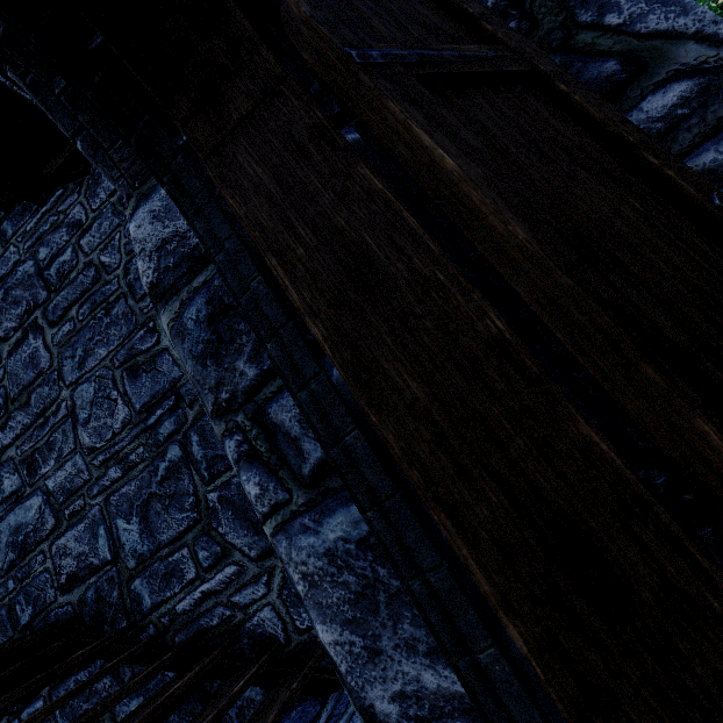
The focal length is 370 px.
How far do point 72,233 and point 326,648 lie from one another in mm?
5391

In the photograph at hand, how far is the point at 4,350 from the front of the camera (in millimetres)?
4718

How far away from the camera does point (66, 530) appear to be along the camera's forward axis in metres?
3.97

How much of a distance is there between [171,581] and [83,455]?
172 centimetres

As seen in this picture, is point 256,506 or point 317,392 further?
point 256,506

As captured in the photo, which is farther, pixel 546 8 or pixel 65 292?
pixel 65 292

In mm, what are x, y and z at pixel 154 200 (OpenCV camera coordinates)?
(-1062, -825, 1892)

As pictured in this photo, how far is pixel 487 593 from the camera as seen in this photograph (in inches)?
28.2

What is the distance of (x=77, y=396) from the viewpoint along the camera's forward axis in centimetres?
418

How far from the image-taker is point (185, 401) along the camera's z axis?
3676 millimetres

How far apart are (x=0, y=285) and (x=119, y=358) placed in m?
2.54

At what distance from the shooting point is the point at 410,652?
1.23 m

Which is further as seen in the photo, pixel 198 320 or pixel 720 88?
pixel 198 320

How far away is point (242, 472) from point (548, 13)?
82.8 inches

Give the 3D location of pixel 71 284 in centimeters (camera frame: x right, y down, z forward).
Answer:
(-350, -93, 446)

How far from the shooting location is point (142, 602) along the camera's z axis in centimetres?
354

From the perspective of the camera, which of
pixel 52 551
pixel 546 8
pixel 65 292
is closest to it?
pixel 546 8

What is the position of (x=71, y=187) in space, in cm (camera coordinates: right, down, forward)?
(-369, -221, 469)

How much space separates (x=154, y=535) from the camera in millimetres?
3593

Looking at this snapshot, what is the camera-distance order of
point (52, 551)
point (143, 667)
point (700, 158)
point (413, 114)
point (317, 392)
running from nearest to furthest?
point (413, 114)
point (317, 392)
point (700, 158)
point (143, 667)
point (52, 551)

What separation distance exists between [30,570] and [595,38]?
624 cm

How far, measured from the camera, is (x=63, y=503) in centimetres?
403

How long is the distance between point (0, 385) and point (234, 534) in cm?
386
